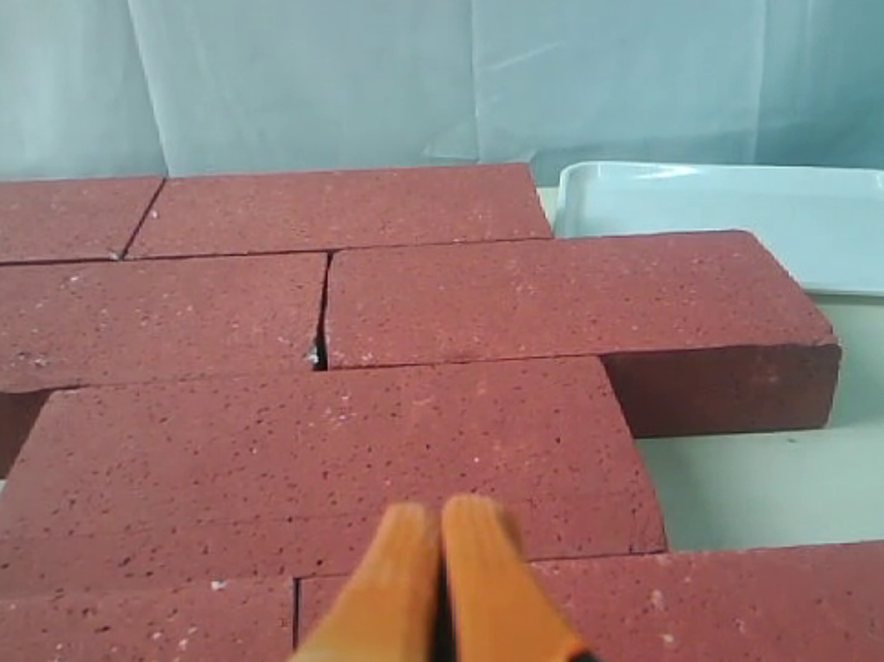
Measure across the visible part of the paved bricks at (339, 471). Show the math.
Actual size ≈ 23.4 cm
Opposite edges: (2, 495), (636, 451)
Size in the image = sqrt((636 - 2)^2 + (495 - 451)^2) = 636 px
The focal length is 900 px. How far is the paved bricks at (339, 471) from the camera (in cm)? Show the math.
Depth = focal length * actual size / size in the image = 900 * 23.4 / 636 = 33.1 cm
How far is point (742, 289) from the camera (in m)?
0.45
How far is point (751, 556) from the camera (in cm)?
29.6
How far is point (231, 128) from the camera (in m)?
0.72
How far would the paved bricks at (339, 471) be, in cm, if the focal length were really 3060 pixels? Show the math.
Depth = focal length * actual size / size in the image = 3060 * 23.4 / 636 = 112.6 cm
